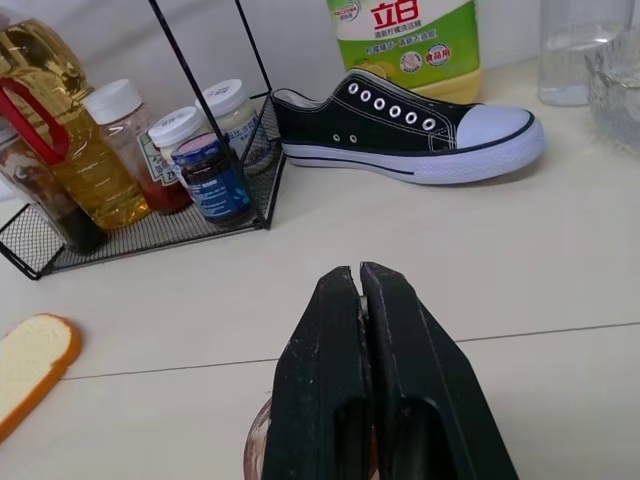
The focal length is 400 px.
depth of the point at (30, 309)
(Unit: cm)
41.3 centimetres

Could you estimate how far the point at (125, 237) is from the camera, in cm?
46.1 centimetres

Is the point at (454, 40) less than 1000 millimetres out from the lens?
yes

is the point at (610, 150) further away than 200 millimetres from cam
yes

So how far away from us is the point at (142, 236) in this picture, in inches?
17.7 inches

